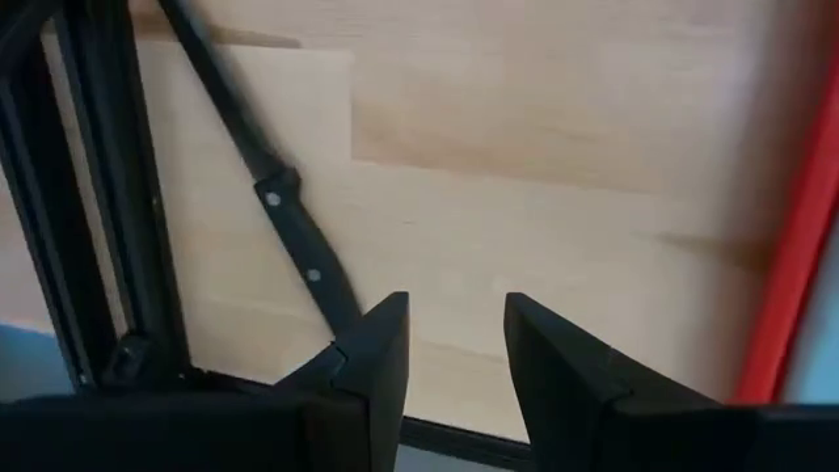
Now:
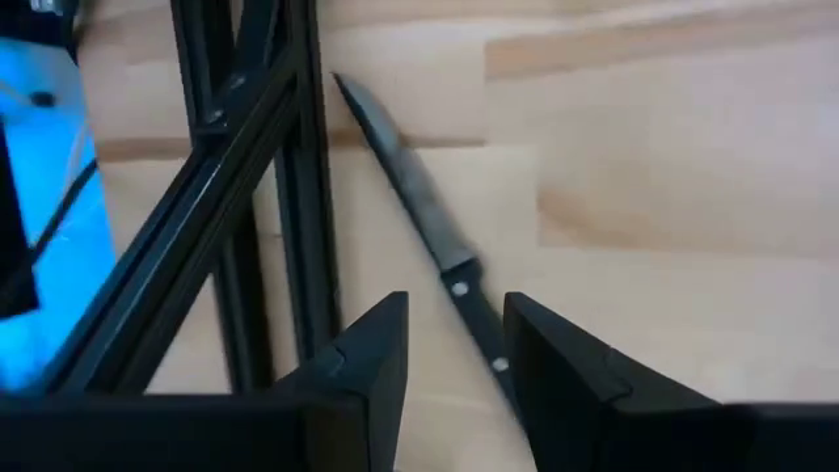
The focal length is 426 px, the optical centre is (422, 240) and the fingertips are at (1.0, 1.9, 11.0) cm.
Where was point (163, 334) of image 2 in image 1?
out of view
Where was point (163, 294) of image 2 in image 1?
out of view
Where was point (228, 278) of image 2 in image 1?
[25, 177]
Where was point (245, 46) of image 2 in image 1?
out of view
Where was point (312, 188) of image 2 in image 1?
[114, 75]
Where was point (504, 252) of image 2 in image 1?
[321, 163]
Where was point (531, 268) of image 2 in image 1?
[347, 181]
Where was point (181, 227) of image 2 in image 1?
out of view
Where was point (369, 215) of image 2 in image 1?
[183, 114]
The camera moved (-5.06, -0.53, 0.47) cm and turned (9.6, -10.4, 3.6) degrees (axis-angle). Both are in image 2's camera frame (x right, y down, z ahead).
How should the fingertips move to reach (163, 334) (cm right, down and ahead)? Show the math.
In image 1: out of view, so can't triangulate
Estimated depth ≈ 13.5 cm
Right of the camera = (x - centre x) * depth / focal length = (163 - 422) * 13.5 / 426 = -8.2 cm
Down from the camera = (y - centre y) * depth / focal length = (334 - 240) * 13.5 / 426 = 3.0 cm
From the fingertips = (right, down, depth) - fingertips = (-8.2, 3.0, 13.5) - (1.0, 1.9, 11.0) = (-9.2, 1.1, 2.5) cm
Would the fingertips close on that exact spot? no
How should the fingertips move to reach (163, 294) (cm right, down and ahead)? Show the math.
In image 1: out of view, so can't triangulate
Estimated depth ≈ 13.6 cm
Right of the camera = (x - centre x) * depth / focal length = (163 - 422) * 13.6 / 426 = -8.3 cm
Down from the camera = (y - centre y) * depth / focal length = (294 - 240) * 13.6 / 426 = 1.7 cm
From the fingertips = (right, down, depth) - fingertips = (-8.3, 1.7, 13.6) - (1.0, 1.9, 11.0) = (-9.3, -0.2, 2.6) cm
Would the fingertips close on that exact spot? no
